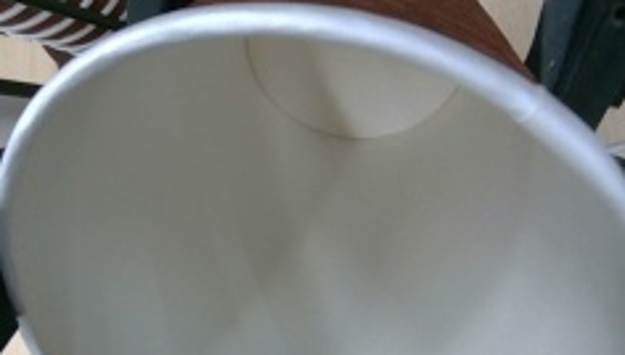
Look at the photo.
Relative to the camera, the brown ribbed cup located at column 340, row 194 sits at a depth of 141mm.
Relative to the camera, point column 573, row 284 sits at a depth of 82mm.
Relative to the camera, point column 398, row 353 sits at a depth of 99mm.
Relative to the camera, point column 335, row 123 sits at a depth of 163mm.
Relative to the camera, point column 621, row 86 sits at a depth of 103mm.
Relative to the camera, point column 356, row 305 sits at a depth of 107mm.
